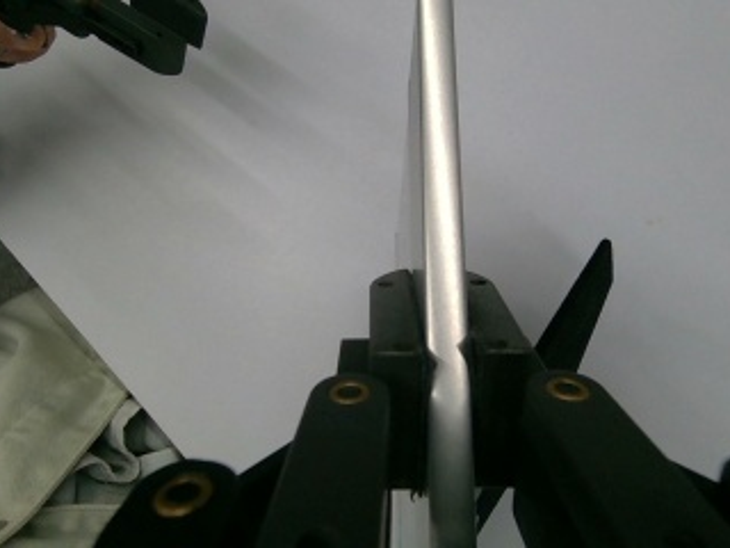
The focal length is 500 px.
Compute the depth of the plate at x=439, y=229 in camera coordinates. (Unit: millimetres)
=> 86
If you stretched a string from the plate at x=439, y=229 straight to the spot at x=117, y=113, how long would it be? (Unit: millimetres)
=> 346
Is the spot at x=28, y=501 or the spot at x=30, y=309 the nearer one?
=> spot at x=28, y=501
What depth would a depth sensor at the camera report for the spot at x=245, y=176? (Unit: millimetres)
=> 317
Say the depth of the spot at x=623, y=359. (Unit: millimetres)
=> 237
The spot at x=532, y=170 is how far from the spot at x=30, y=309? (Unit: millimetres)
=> 366
